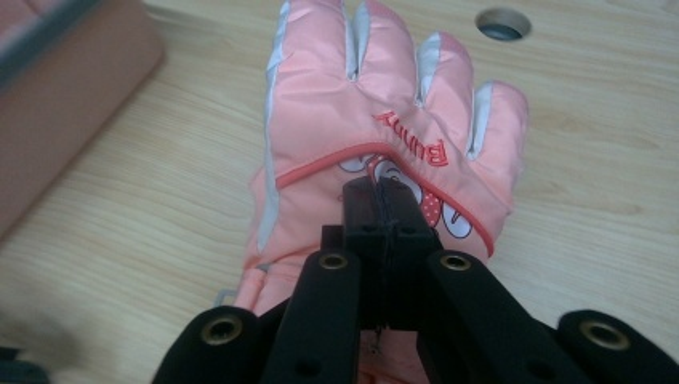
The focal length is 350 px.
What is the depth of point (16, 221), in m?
0.238
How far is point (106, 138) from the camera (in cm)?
27.6
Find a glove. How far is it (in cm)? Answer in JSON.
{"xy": [378, 112], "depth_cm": 12.1}
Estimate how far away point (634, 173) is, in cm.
23.7
